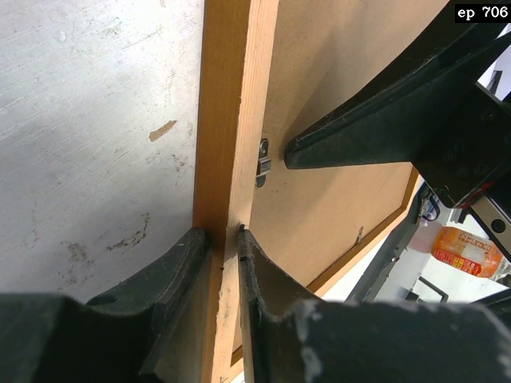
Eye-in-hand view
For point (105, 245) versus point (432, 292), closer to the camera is point (105, 245).
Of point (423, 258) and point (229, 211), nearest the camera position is point (229, 211).
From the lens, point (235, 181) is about 131 millimeters away.
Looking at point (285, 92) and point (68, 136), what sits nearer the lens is point (68, 136).
